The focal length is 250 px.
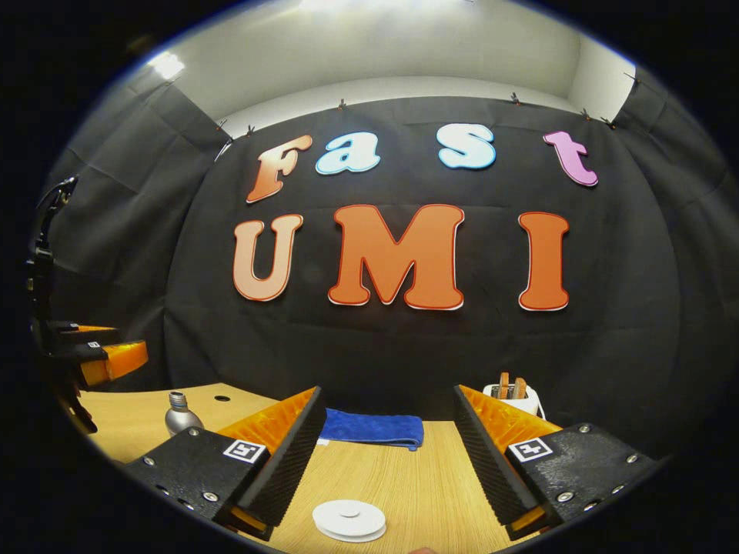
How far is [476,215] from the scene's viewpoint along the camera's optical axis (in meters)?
0.612

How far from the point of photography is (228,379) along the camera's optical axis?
2.388ft

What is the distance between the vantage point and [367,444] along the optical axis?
0.457 m

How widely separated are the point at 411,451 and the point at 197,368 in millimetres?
852

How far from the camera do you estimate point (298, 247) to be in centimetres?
72.3

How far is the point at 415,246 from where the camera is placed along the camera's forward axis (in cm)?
63.7

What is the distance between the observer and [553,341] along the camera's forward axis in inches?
19.08

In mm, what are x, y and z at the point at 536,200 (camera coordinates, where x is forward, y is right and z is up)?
(566, 484, 261)

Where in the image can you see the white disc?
(349,521)

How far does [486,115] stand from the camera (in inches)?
28.62

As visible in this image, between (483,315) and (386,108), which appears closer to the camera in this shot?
(483,315)

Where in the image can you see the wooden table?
[416,476]

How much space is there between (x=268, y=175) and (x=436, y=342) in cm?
95.5

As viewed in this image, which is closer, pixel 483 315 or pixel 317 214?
pixel 483 315

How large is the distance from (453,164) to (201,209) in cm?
111.7

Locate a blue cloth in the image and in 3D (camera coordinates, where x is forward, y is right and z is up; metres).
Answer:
[371,428], at (0.512, -0.002, -0.434)

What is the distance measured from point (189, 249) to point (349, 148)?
2.750ft

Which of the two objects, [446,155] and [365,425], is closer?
[365,425]

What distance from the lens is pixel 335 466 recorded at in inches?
13.75

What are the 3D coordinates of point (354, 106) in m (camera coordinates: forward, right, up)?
(0.944, -0.094, 0.961)
